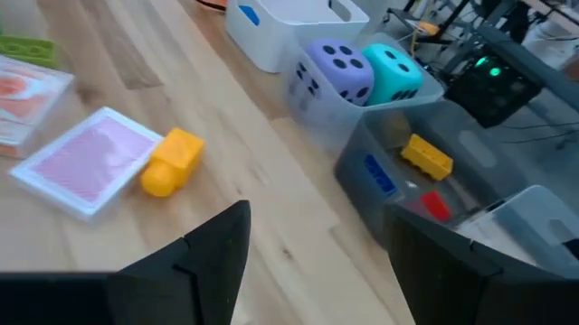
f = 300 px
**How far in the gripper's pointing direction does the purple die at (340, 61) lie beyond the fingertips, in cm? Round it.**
It's 27 centimetres.

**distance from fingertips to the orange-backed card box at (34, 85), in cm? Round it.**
The orange-backed card box at (34, 85) is 29 centimetres away.

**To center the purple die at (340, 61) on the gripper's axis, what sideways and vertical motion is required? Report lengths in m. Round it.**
In gripper coordinates, pointing the fingers straight at the purple die at (340, 61) calls for a shift of 0.05 metres right and 0.05 metres up.

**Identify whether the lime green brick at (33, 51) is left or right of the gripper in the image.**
I'm going with left.

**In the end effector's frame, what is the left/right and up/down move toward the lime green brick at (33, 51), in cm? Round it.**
In the gripper frame, pointing the fingers straight at the lime green brick at (33, 51) calls for a shift of 26 centimetres left and 6 centimetres up.

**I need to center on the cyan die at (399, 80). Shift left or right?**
Right, I think.

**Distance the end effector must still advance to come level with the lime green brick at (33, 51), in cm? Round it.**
Close to 21 centimetres.

